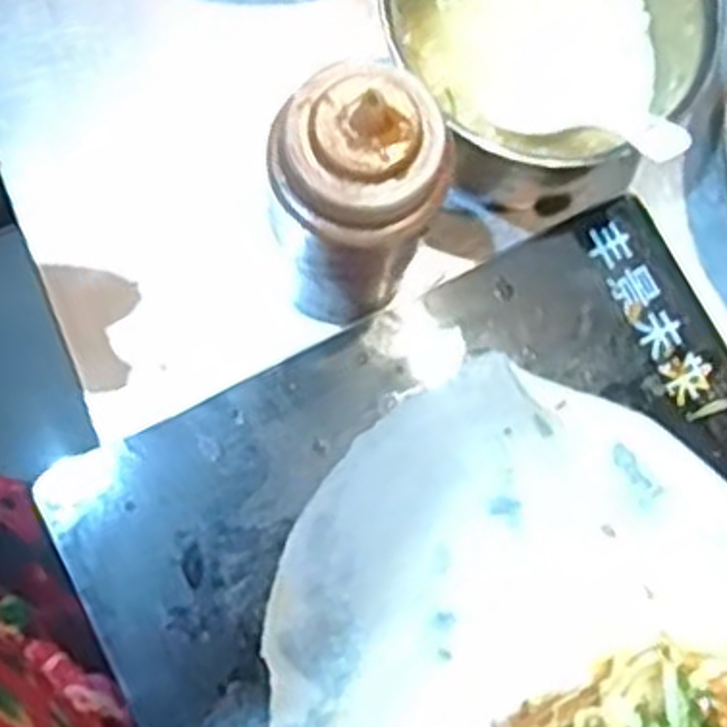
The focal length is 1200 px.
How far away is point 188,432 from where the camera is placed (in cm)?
51.9

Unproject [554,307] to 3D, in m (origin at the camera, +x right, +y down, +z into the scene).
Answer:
(0.086, -0.025, 0.540)

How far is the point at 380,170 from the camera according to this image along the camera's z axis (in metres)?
0.400

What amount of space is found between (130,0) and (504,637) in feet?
1.142

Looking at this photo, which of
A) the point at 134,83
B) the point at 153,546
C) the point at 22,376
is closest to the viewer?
the point at 153,546

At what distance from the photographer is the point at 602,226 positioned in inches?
21.68

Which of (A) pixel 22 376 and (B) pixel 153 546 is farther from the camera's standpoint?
(A) pixel 22 376

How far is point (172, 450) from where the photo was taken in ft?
1.701

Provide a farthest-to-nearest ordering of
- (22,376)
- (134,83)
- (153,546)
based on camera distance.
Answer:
(22,376)
(134,83)
(153,546)

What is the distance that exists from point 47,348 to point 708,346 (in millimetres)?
914

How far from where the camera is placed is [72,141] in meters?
0.563

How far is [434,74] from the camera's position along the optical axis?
1.831 ft

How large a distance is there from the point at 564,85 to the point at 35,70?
0.251 m

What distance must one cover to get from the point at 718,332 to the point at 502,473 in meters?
0.123

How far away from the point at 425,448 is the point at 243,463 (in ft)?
0.256

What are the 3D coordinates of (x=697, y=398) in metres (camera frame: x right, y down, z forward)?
(0.148, 0.015, 0.535)

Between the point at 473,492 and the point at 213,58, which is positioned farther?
the point at 213,58

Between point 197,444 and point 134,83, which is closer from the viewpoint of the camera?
point 197,444

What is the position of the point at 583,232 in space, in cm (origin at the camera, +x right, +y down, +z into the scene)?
(10.1, -6.0, 54.9)

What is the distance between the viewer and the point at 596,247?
547mm

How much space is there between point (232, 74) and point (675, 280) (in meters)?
0.234

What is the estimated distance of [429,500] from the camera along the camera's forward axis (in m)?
0.516

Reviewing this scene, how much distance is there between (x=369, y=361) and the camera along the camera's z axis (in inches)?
20.98
